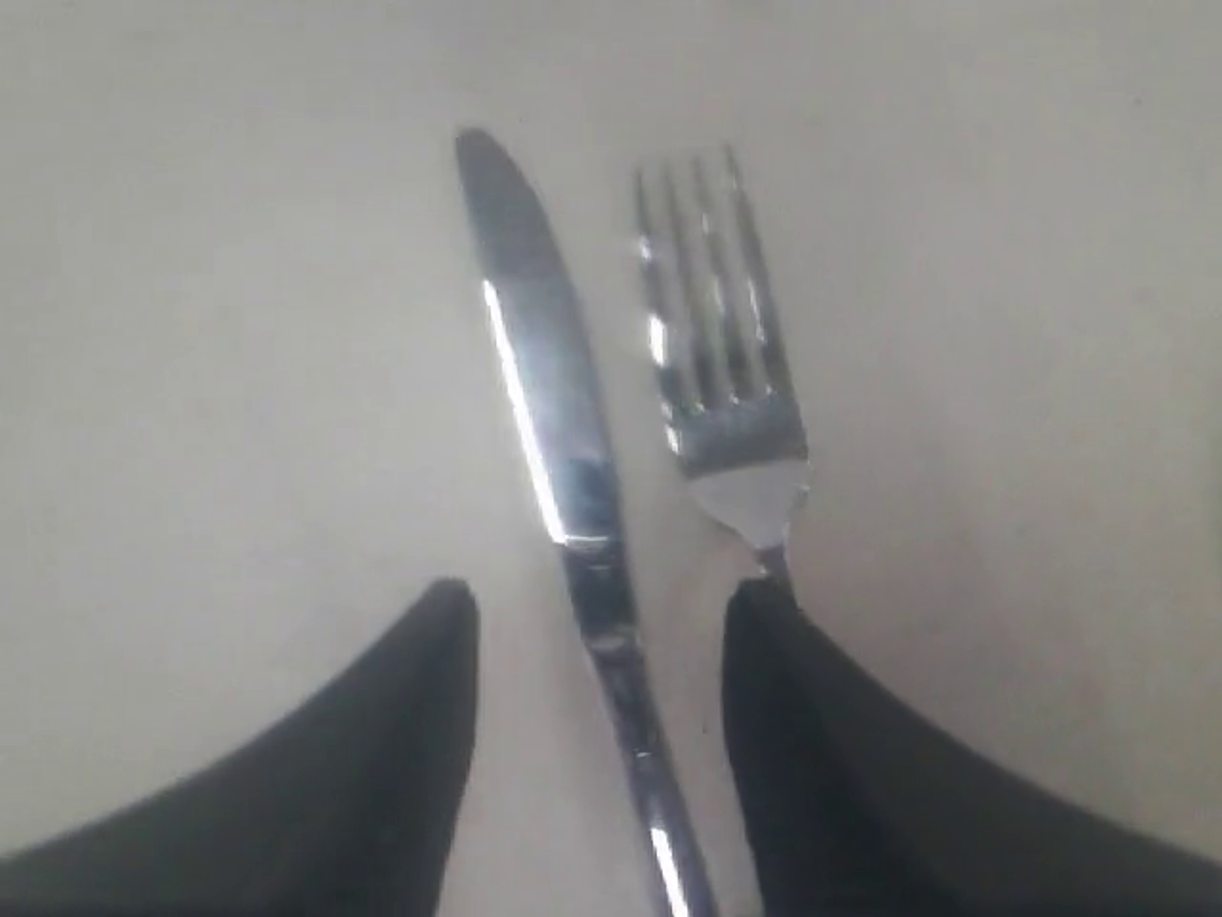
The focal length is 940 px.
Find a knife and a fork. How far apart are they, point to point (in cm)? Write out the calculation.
Knife: at (543, 384), depth: about 19.7 cm
Fork: at (718, 344), depth: about 19.3 cm
Offset across the image: about 3.7 cm
Depth offset = 19.7 - 19.3 = 0.4 cm
Straight-line distance = sqrt(offset across the image^2 + depth offset^2) = sqrt(3.7^2 + 0.4^2) = 3.7 cm
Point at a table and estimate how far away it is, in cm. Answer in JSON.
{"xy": [228, 289], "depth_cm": 20.5}
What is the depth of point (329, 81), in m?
0.204
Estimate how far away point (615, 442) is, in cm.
19.5
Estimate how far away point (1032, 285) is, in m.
0.187
